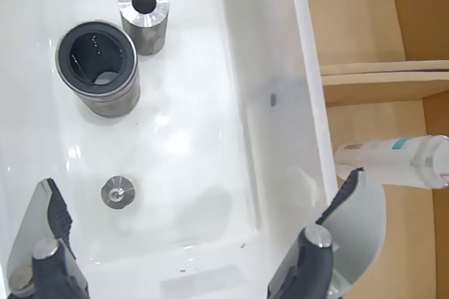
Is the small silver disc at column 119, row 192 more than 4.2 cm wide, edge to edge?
No.
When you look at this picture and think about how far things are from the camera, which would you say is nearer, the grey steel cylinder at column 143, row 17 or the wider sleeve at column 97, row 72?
grey steel cylinder
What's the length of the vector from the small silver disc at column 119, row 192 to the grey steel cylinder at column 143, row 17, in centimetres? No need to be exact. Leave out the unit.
13
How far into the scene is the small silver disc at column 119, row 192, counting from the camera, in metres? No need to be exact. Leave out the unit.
0.19
